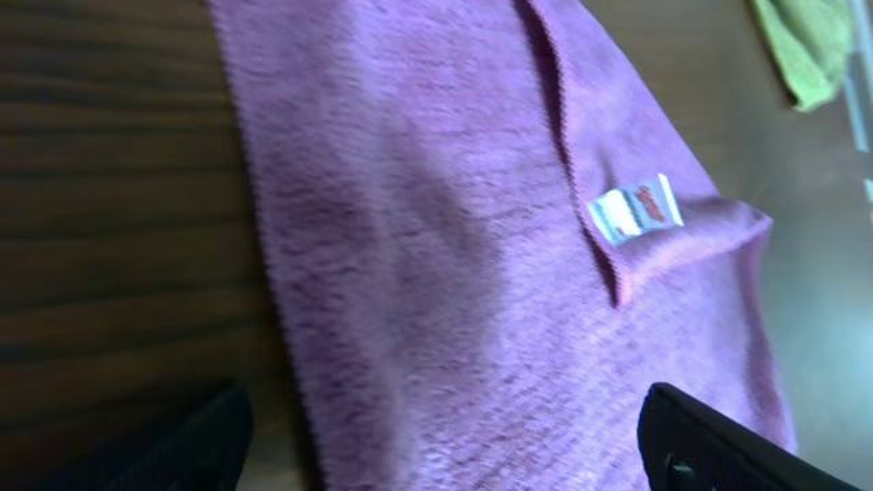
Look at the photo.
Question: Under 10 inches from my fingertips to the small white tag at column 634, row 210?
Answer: Yep

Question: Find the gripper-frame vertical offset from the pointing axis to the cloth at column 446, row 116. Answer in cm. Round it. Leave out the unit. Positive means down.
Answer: -5

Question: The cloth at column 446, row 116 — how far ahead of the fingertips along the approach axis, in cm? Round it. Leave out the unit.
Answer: 8

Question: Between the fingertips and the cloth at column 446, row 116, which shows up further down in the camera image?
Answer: The fingertips

